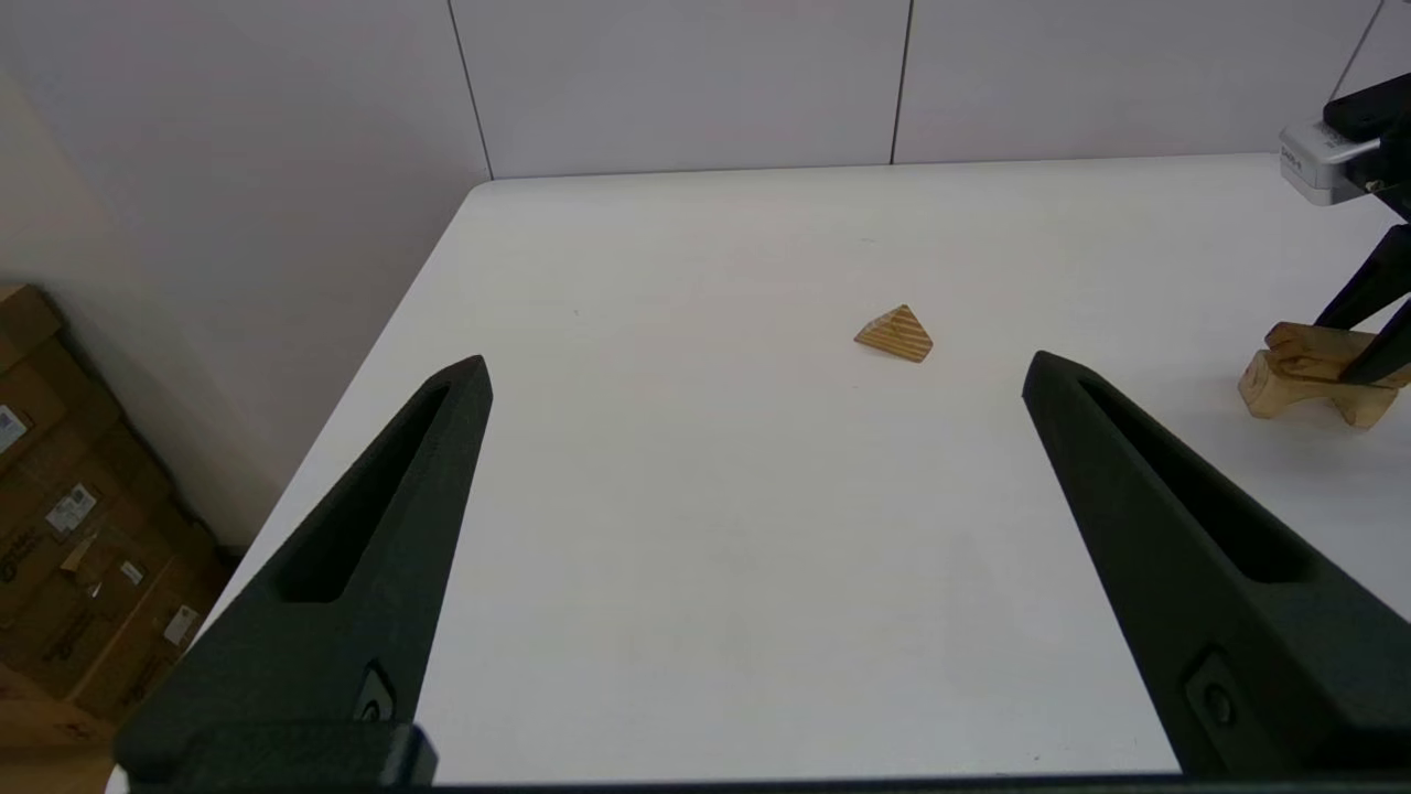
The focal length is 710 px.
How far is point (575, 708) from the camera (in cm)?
29.8
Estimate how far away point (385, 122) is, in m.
0.69
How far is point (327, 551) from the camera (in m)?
0.08
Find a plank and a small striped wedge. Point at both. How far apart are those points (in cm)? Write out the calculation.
Plank: at (1324, 344), depth ≈ 38.6 cm
Small striped wedge: at (894, 332), depth ≈ 47.7 cm
Difference in the image plane ≈ 21.4 cm
Depth difference = 47.7 − 38.6 = 9.1 cm
Total distance = √(difference in the image plane² + depth difference²) = √(21.4² + 9.1²) = 23.3 cm
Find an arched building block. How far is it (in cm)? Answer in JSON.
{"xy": [1278, 393], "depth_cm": 39.9}
